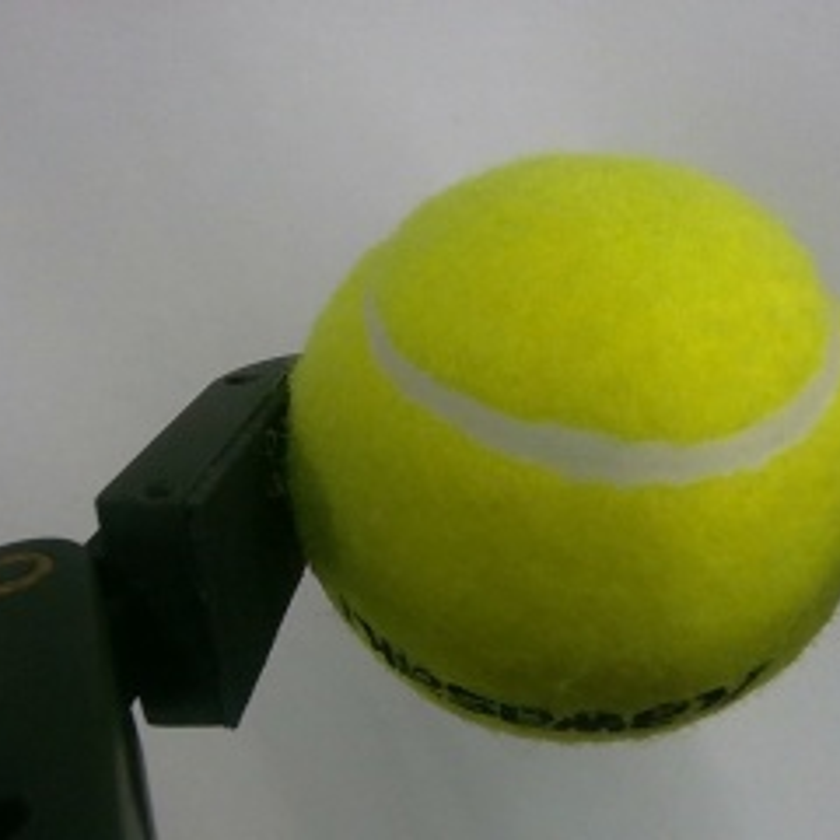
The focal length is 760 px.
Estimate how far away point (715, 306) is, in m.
0.073
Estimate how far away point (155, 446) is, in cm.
8.1
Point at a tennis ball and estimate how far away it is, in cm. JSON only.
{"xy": [586, 453], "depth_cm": 6.7}
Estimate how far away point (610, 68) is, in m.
0.232
